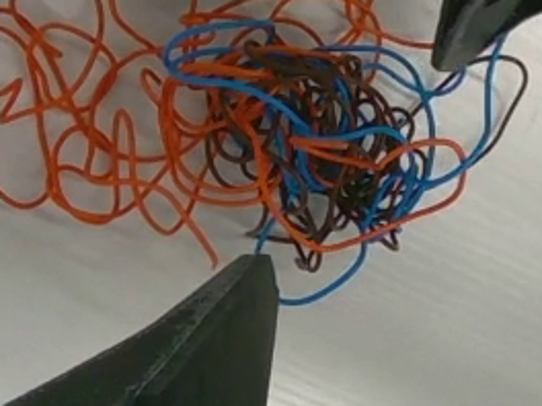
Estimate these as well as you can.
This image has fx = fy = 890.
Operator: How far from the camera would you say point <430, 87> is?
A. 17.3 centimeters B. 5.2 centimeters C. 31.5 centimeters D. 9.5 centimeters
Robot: C
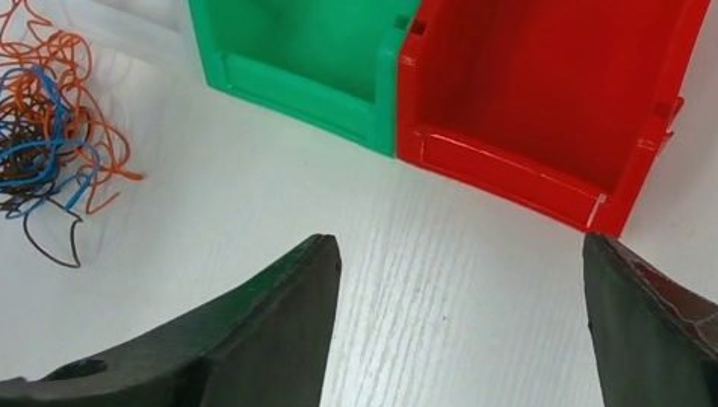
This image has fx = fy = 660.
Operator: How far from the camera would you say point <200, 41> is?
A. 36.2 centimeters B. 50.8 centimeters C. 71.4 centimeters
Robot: A
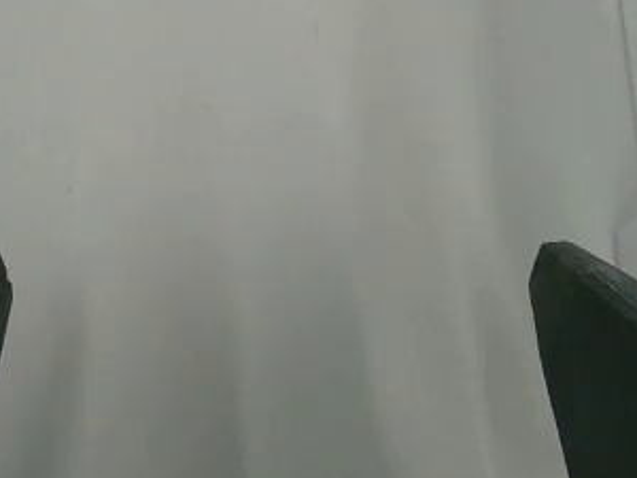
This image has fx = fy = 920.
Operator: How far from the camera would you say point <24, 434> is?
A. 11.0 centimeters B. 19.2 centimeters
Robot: B
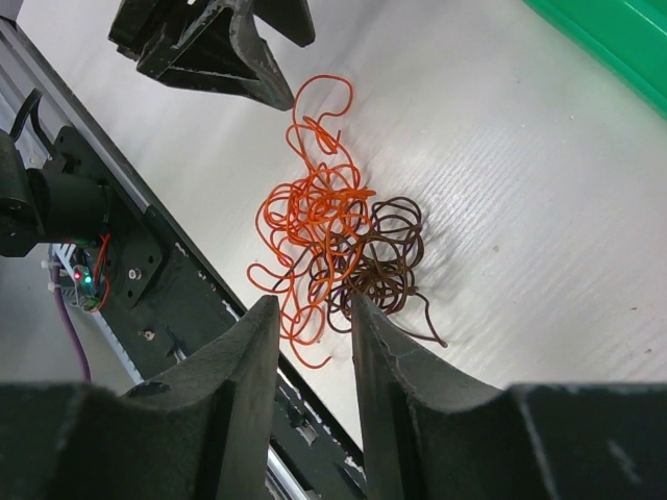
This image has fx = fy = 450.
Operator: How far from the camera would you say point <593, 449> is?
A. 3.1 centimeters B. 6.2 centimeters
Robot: A
